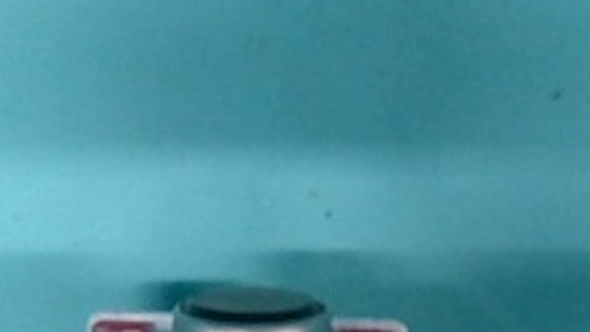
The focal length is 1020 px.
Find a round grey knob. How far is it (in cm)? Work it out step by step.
Position in the image: (227, 328)
Endpoints: (172, 330), (330, 330)
Size in pixels = 330 - 172 = 158 px
Actual size ≈ 2.2 cm
Depth = focal length · actual size / size in pixels = 1020 · 2.2 / 158 = 14.2 cm
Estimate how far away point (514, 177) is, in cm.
17.9
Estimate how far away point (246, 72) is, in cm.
17.1
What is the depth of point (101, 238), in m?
0.179
